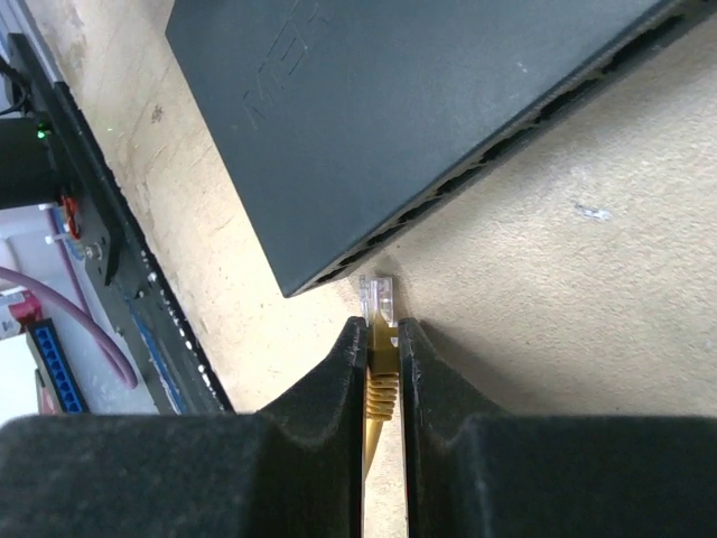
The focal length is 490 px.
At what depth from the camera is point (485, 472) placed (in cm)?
3.1

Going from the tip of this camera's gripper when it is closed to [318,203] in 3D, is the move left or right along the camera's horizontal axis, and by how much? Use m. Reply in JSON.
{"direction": "left", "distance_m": 0.018}

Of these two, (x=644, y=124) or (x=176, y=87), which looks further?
(x=176, y=87)

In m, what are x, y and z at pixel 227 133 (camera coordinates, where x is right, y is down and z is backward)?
(-0.040, -0.042, -0.153)

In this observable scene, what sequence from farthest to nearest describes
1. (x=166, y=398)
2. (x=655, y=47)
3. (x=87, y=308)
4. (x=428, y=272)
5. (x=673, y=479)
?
1. (x=87, y=308)
2. (x=166, y=398)
3. (x=428, y=272)
4. (x=655, y=47)
5. (x=673, y=479)

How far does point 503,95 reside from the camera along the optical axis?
3.24 inches

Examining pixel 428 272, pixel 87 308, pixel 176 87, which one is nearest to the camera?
pixel 428 272

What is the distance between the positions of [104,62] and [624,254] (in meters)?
0.301

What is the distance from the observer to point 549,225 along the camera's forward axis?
0.355ft

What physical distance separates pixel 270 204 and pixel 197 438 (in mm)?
118

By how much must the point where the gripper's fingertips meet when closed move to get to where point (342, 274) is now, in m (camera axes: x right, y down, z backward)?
(-0.013, -0.026, -0.014)

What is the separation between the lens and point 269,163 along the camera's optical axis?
141 millimetres

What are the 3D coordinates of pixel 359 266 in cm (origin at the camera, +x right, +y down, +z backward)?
(0.0, -0.1, -16.0)

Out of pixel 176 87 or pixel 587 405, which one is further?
pixel 176 87

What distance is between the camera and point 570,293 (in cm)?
10.8

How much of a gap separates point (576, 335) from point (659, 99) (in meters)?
0.053

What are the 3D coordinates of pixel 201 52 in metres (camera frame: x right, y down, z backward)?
(-0.048, -0.067, -0.154)

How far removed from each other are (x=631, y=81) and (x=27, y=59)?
1.431ft

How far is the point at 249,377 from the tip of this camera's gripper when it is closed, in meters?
0.130

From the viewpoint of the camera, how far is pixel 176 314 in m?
0.310

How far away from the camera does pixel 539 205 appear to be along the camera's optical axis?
109mm

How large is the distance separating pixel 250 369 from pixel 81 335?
375 mm

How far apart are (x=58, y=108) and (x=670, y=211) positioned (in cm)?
40.4

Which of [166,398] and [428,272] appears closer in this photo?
[428,272]

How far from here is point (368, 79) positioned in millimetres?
105

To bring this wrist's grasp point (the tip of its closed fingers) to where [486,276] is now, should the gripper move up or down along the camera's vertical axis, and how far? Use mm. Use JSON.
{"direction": "up", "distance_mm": 26}

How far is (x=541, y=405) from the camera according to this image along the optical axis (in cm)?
12.3
